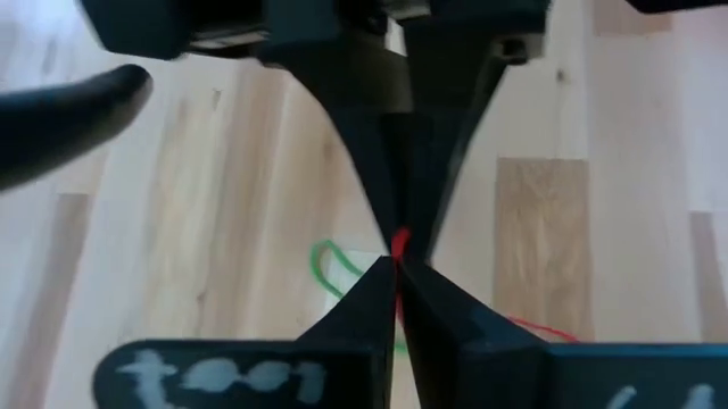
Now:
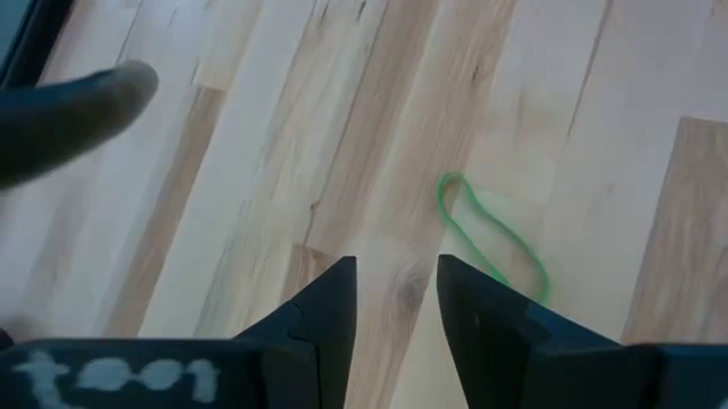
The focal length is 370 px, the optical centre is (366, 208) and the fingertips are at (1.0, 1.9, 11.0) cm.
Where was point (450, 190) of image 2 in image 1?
[323, 256]
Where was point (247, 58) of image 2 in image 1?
[111, 159]
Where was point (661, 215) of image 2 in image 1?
[498, 243]
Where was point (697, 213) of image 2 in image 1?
[524, 235]
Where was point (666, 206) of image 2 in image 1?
[500, 234]
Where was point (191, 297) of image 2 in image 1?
out of view
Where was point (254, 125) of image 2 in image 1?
[128, 225]
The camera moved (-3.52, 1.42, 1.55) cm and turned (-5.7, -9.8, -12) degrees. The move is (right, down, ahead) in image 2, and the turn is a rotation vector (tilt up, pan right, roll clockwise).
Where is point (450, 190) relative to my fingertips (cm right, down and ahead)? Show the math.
In image 1: (323, 256)
Lens distortion: small
Without the rotation = (323, 256) rotated by (5.7, 9.8, 12) degrees = (381, 216)
Disparity in x = 381 - 450 = -69 px
Pixels from centre = 381 - 366 = 15 px
Depth = (focal length * move right - pixels from centre * move ahead) / disparity = (370 * (-3.52) - 15 * 1.55) / (-69) = (-1302.4 - 23.25) / (-69) = -1325.65 / (-69) = 19.2 cm
Right of the camera = (x - centre x) * depth / focal length = (450 - 366) * 19.2 / 370 = 4.4 cm
Down from the camera = (y - centre y) * depth / focal length = (190 - 208) * 19.2 / 370 = -0.9 cm
From the fingertips = (right, down, depth) - fingertips = (4.4, -0.9, 19.2) - (1.0, 1.9, 11.0) = (3.4, -2.8, 8.2) cm
Is that point where the fingertips would close? no
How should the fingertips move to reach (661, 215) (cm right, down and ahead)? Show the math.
In image 1: (498, 243)
Lens distortion: small
Without the rotation = (498, 243) rotated by (5.7, 9.8, 12) degrees = (565, 243)
Disparity in x = 565 - 661 = -96 px
Pixels from centre = 565 - 366 = 199 px
Depth = (focal length * move right - pixels from centre * move ahead) / disparity = (370 * (-3.52) - 199 * 1.55) / (-96) = (-1302.4 - 308.45) / (-96) = -1610.85 / (-96) = 16.8 cm
Right of the camera ~ 13.6 cm
Down from the camera ~ 0.3 cm
From the fingertips = (right, down, depth) - fingertips = (13.6, 0.3, 16.8) - (1.0, 1.9, 11.0) = (12.6, -1.6, 5.8) cm
Is that point where the fingertips would close? no
